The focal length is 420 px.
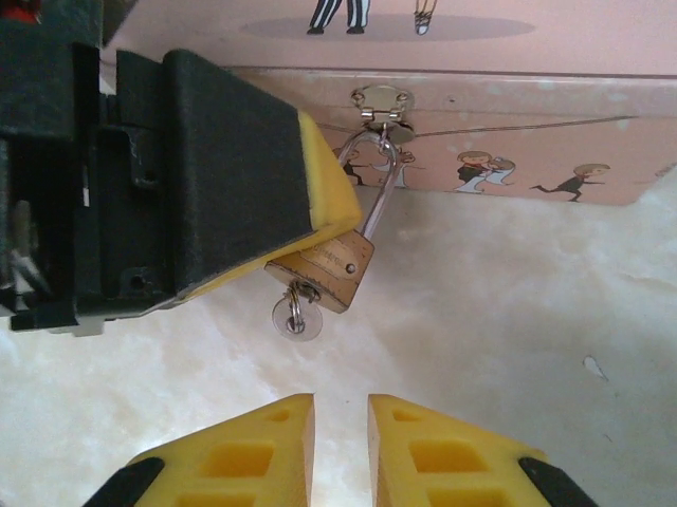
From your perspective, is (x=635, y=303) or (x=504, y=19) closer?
(x=504, y=19)

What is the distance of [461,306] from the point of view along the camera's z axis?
0.195 m

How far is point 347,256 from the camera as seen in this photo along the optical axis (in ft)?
0.435

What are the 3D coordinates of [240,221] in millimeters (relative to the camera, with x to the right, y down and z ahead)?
(-23, -9, 98)

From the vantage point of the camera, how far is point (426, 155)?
0.583 feet

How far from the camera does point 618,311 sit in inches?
7.23

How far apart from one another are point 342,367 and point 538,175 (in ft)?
0.400

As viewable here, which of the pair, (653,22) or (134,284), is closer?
(134,284)

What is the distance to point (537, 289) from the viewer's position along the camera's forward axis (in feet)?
0.630

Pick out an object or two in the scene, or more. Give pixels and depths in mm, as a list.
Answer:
- pink rectangular tin (508, 116): 142 mm
- small brass padlock (330, 269): 129 mm
- beige counter (508, 317): 190 mm
- little grey metal key (294, 315): 135 mm

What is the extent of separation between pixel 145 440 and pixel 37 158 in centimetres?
17.3

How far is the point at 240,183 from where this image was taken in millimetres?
100

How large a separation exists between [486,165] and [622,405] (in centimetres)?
11.6

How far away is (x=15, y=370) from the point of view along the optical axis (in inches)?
8.70

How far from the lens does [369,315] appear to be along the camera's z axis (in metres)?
0.201

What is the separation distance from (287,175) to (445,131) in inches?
3.05

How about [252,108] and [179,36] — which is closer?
[252,108]

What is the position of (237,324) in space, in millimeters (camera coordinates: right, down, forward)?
(-51, 34, 210)
